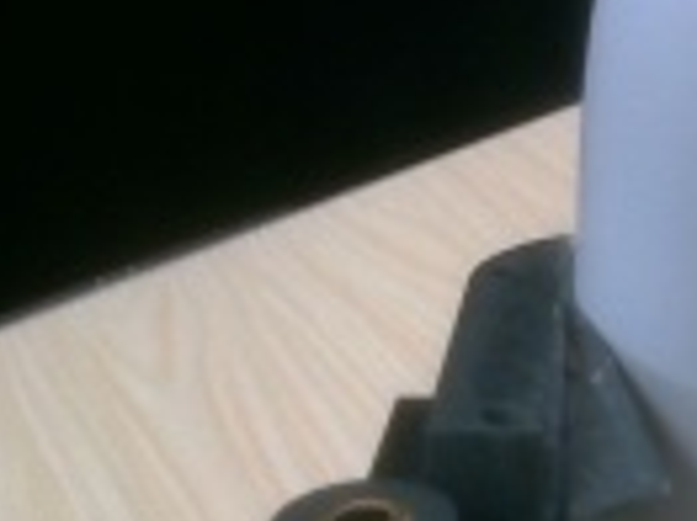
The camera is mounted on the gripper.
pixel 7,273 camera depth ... 23 inches
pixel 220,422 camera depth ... 18 inches
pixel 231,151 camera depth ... 23 inches
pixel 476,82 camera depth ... 25 inches
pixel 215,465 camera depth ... 17 inches
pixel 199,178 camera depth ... 24 inches
